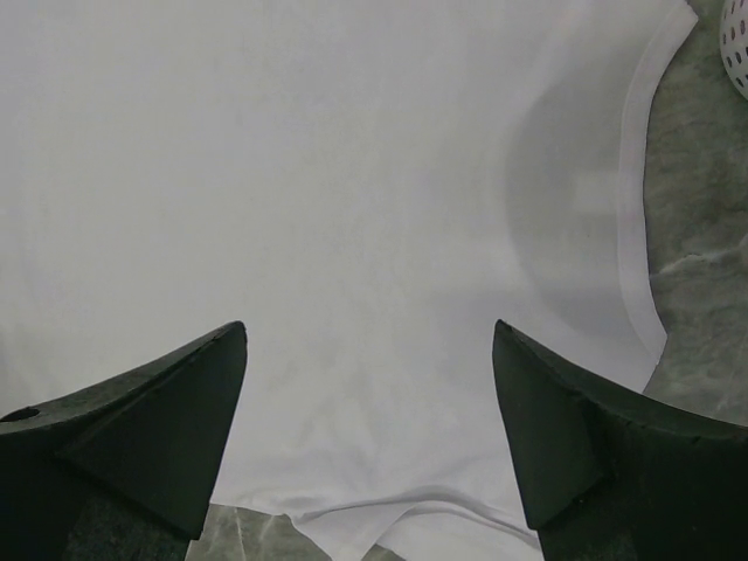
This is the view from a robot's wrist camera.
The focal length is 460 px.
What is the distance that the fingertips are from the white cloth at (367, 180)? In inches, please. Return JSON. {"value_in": 6.3}
